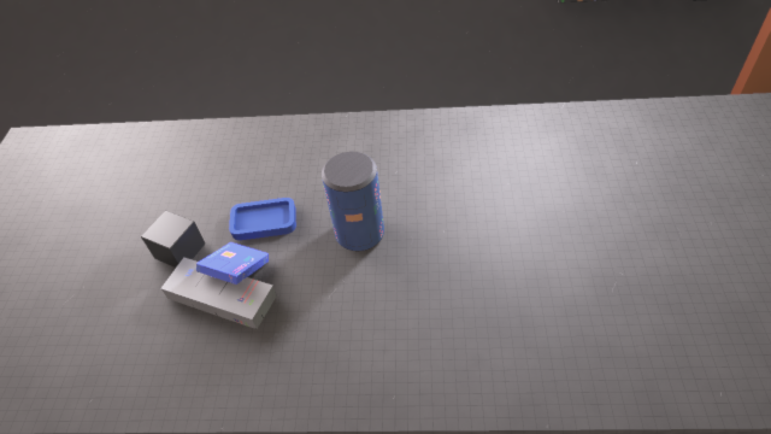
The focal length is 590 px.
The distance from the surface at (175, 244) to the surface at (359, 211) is 23.8 cm.
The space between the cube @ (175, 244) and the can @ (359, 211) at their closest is 17.6 cm.
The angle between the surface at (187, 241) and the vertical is 0 deg.
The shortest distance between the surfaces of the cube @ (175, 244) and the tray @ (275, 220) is 3.6 cm.
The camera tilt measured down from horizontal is 50 deg.
